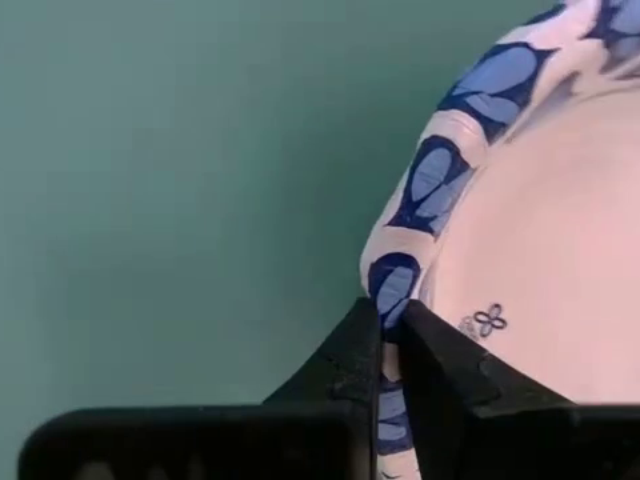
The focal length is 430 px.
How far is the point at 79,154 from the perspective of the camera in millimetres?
117

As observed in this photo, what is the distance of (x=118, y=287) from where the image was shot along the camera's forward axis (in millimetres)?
127

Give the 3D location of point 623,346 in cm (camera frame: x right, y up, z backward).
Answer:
(11.2, -3.9, -15.1)

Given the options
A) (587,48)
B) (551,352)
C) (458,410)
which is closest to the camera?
(458,410)

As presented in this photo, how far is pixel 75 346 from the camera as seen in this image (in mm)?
128

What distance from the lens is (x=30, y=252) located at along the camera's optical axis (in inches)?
4.72

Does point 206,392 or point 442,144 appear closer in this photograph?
point 442,144

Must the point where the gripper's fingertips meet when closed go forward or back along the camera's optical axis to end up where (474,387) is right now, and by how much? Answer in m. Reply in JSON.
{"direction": "back", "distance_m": 0.047}

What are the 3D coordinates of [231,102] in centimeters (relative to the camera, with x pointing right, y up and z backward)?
(-2.4, 3.8, -12.2)

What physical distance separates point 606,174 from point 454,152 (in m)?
0.067

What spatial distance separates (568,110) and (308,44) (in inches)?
2.95

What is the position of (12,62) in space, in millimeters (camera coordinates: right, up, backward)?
(-75, 43, -110)

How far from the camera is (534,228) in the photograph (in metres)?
0.131

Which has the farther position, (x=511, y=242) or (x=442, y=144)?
(x=511, y=242)

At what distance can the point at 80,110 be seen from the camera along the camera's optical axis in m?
0.115

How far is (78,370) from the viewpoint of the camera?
0.424ft

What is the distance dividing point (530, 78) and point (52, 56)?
116mm

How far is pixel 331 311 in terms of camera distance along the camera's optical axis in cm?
14.3

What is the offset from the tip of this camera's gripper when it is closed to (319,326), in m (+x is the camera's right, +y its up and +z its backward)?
(-0.018, -0.008, -0.035)

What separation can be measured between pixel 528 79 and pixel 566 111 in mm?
27

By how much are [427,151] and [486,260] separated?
0.049m

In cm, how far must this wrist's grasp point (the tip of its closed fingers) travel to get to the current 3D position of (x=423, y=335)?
2.7

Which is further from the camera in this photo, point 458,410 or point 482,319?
point 482,319

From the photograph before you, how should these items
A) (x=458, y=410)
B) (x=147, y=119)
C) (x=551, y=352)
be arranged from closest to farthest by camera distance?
1. (x=458, y=410)
2. (x=147, y=119)
3. (x=551, y=352)

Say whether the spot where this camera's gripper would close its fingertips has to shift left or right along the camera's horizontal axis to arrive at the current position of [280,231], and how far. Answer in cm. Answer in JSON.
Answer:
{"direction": "left", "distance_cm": 2.9}

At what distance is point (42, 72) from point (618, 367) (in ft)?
0.675

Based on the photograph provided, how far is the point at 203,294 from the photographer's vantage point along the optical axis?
13.3 cm
